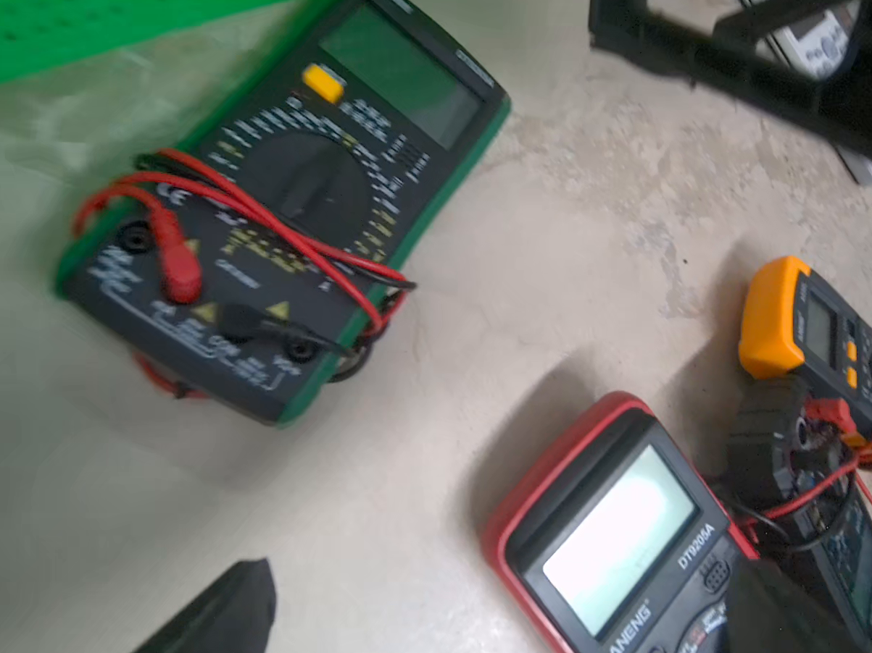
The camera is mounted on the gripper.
Should the hand be moved left or right to match up with the larger green multimeter at (x=354, y=132)? Tell me briefly. Answer: The larger green multimeter at (x=354, y=132)? left.
For alignment with the orange multimeter at (x=804, y=331), what lateral step should the arm take? Tell me briefly. Answer: For the orange multimeter at (x=804, y=331): 15.3 centimetres right.
How far ahead of the fingertips is the orange multimeter at (x=804, y=331), measured along the gripper's pointing direction? Tell me briefly. Answer: Something like 15.3 centimetres.
how much further forward from the fingertips to the larger green multimeter at (x=354, y=132)
Tell me briefly. Answer: 13.1 centimetres.
